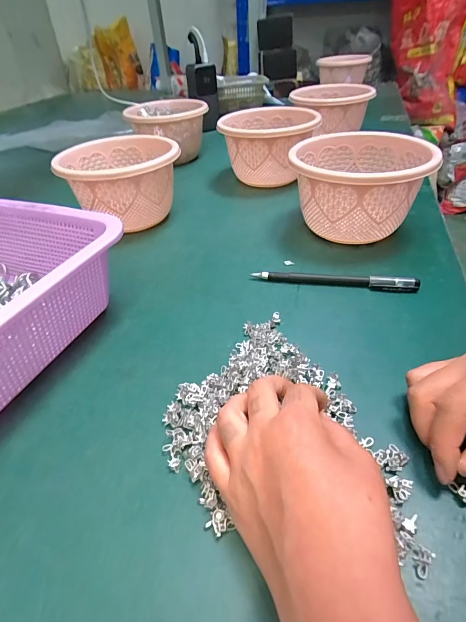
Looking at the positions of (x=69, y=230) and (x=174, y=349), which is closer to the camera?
(x=174, y=349)

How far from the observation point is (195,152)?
635 mm

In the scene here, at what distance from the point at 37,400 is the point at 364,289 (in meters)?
0.289

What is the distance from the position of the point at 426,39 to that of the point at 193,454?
253.4cm

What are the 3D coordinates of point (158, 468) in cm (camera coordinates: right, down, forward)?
(-4.5, 9.5, 20.9)

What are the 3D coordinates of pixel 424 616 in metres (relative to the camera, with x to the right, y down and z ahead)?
(0.085, 0.136, 0.154)

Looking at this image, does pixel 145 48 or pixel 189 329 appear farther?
pixel 145 48

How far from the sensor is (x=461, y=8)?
6.364ft

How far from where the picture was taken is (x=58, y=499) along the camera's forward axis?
197mm

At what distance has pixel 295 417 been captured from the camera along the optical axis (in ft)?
0.530

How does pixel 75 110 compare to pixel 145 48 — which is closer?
pixel 75 110

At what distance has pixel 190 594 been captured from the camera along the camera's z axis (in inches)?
6.42

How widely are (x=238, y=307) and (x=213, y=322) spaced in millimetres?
30

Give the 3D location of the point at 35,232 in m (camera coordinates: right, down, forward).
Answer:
(-0.188, -0.074, 0.330)

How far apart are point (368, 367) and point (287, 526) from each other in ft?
0.492

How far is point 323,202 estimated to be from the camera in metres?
0.354

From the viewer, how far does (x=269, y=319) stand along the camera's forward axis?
30.0cm

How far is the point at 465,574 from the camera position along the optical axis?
6.45 inches

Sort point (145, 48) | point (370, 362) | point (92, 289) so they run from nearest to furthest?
point (370, 362)
point (92, 289)
point (145, 48)

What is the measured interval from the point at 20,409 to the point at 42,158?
0.657 meters

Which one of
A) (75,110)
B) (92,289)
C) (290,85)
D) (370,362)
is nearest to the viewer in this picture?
(370,362)

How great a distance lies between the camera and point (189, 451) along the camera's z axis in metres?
0.211

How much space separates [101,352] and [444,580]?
10.19 inches
